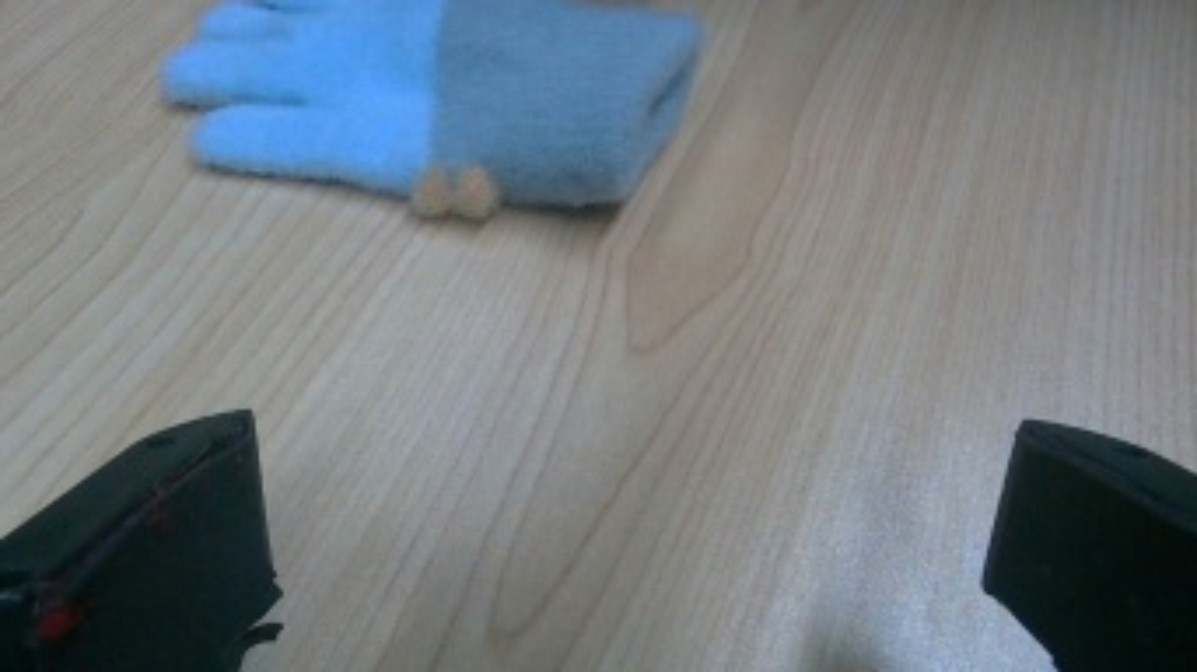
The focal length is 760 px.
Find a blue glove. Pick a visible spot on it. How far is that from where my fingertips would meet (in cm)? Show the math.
Where the fingertips would meet: at (621, 471), depth: about 11.4 cm
Blue glove: at (460, 103), depth: about 16.6 cm
Forward = object depth - fingertip depth = 16.6 - 11.4 = 5.2 cm
Right of the fingertips: about -3.1 cm
Down from the fingertips: about -7.7 cm
Straight-line distance = sqrt(forward^2 + right^2 + down^2) = sqrt(5.2^2 + (-3.1)^2 + (-7.7)^2) = 9.8 cm
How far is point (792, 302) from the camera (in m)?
0.149
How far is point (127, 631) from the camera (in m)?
0.064
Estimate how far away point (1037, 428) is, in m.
0.083
